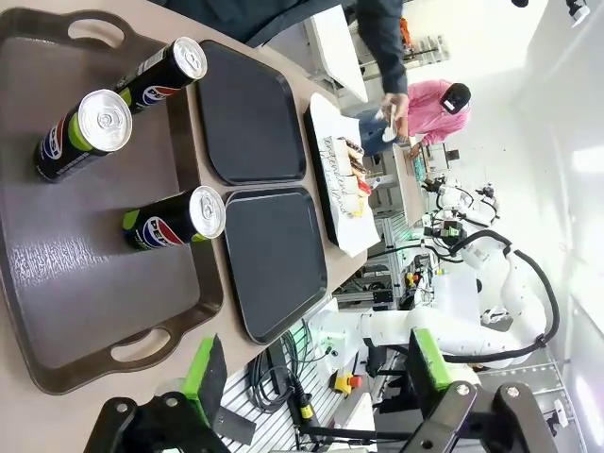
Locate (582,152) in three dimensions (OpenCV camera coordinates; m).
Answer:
(2.709, -0.758, 2.441)

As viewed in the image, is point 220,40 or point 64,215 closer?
point 64,215

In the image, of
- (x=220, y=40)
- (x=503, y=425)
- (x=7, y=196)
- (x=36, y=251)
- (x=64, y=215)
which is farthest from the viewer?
(x=220, y=40)

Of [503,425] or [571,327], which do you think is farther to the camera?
[571,327]

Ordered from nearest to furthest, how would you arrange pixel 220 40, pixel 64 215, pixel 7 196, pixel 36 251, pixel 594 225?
pixel 7 196 → pixel 36 251 → pixel 64 215 → pixel 220 40 → pixel 594 225

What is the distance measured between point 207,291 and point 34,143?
293mm

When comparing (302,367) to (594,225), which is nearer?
(302,367)

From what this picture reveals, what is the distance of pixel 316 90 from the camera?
96.4 cm

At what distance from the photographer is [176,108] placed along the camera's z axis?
0.44 m

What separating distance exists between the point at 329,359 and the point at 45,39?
111.5 centimetres

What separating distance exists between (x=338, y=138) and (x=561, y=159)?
11.157 feet

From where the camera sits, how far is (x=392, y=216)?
277.1 cm

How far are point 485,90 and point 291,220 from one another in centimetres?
421.1

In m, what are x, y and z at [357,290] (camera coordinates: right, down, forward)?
(0.456, 0.488, 2.772)

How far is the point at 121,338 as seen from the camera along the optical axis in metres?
0.33

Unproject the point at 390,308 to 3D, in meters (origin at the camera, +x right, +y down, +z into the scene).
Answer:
(0.704, 0.614, 2.626)

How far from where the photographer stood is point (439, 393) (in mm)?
88

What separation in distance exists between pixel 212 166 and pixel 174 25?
0.25 metres

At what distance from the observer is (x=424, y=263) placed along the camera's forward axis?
2900mm

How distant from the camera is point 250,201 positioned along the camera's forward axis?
23.40 inches

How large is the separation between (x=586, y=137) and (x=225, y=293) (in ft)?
11.30

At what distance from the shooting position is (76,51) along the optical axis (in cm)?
30.3

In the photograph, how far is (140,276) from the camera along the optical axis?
14.56 inches
